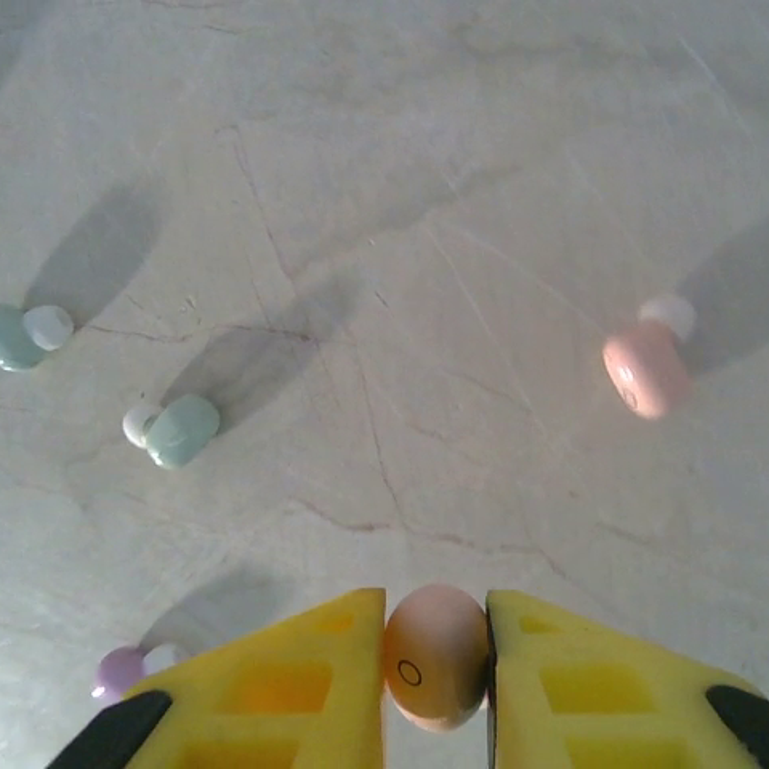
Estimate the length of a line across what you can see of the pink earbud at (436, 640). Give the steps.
True size ≈ 2.0 cm
Edge pixels: (436, 583), (436, 731)
Apparent size = 731 - 583 = 148 px
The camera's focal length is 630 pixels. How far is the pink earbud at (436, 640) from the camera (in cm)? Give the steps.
Distance from the camera = focal length * true size / apparent size = 630 * 2.0 / 148 = 8.5 cm
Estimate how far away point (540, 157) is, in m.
0.15
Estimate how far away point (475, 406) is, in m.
0.16
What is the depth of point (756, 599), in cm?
15.1
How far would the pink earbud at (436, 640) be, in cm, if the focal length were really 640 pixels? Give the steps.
Distance from the camera = focal length * true size / apparent size = 640 * 2.0 / 148 = 8.6 cm
